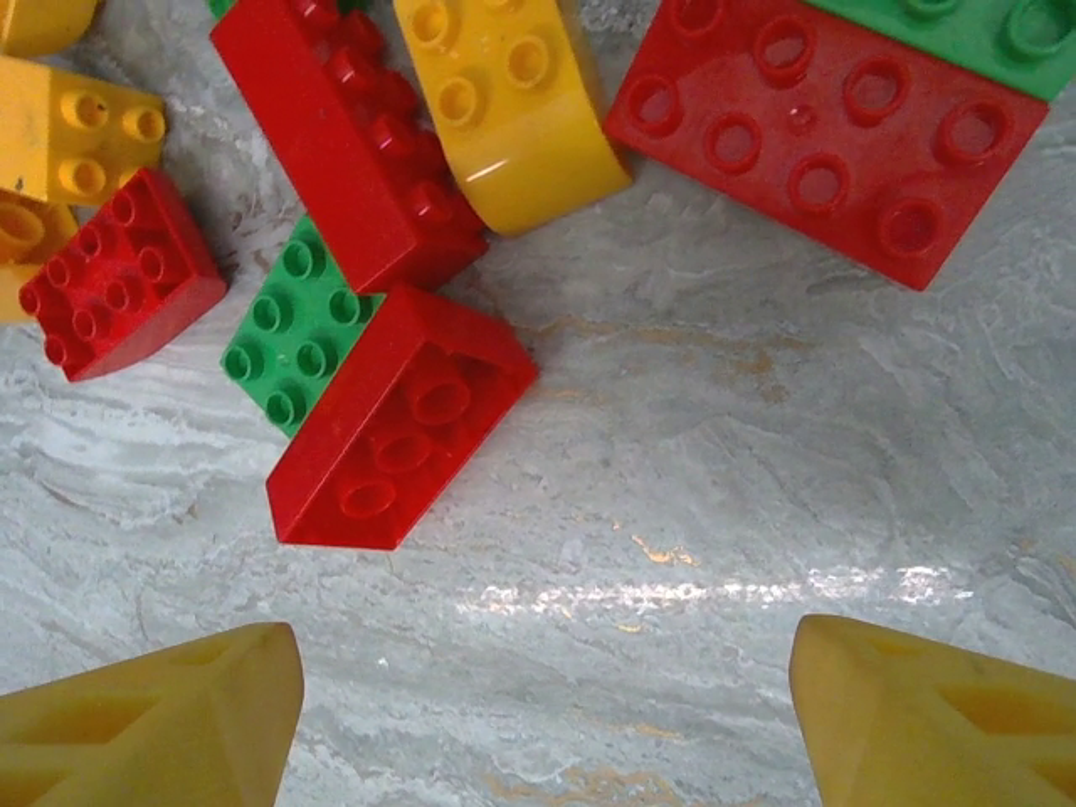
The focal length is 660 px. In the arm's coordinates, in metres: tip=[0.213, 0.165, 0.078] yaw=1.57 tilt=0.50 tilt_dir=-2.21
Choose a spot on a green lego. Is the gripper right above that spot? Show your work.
Green lego: pixel (305, 320)
Going straight down, the gripper lands at: (656, 516)
Error right in the picture ≈ -0.079 m
Error up in the picture ≈ 0.047 m
Picture right, in the arm's axes = (cos(yaw), sin(yaw)) = (cos(1.57), sin(1.57)) = (0.001, 1.000)
Picture up, in the arm's axes = (-sin(yaw), cos(yaw)) = (-1.000, 0.001)
Move = error right · picture right + error up · picture up = -0.079 · (0.001, 1.000) + 0.047 · (-1.000, 0.001) = (-0.047, -0.079) m
Goal = tip + move = (0.213, 0.165) + (-0.047, -0.079) = (0.166, 0.086) m
Length of the move = √((-0.047)² + (-0.079)²) = 0.092 m
Lined up (within 0.02 m)? 0.092 ≥ 0.02, so no
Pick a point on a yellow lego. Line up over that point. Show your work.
Yellow lego: pixel (506, 66)
Going straight down, the gripper lands at: (656, 516)
Error right in the picture ≈ -0.023 m
Error up in the picture ≈ 0.094 m
Picture right, in the arm's axes = (cos(yaw), sin(yaw)) = (cos(1.57), sin(1.57)) = (0.001, 1.000)
Picture up, in the arm's axes = (-sin(yaw), cos(yaw)) = (-1.000, 0.001)
Move = error right · picture right + error up · picture up = -0.023 · (0.001, 1.000) + 0.094 · (-1.000, 0.001) = (-0.094, -0.023) m
Goal = tip + move = (0.213, 0.165) + (-0.094, -0.023) = (0.119, 0.142) m
Length of the move = √((-0.094)² + (-0.023)²) = 0.097 m
Already lined up (within 0.02 m)? 0.097 ≥ 0.02, so no
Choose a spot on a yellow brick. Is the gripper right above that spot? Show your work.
Yellow brick: pixel (76, 135)
Going straight down, the gripper lands at: (656, 516)
Error right in the picture ≈ -0.141 m
Error up in the picture ≈ 0.094 m
Picture right, in the arm's axes = (cos(yaw), sin(yaw)) = (cos(1.57), sin(1.57)) = (0.001, 1.000)
Picture up, in the arm's axes = (-sin(yaw), cos(yaw)) = (-1.000, 0.001)
Move = error right · picture right + error up · picture up = -0.141 · (0.001, 1.000) + 0.094 · (-1.000, 0.001) = (-0.094, -0.141) m
Goal = tip + move = (0.213, 0.165) + (-0.094, -0.141) = (0.119, 0.024) m
Length of the move = √((-0.094)² + (-0.141)²) = 0.169 m
Lined up (within 0.02 m)? 0.169 ≥ 0.02, so no
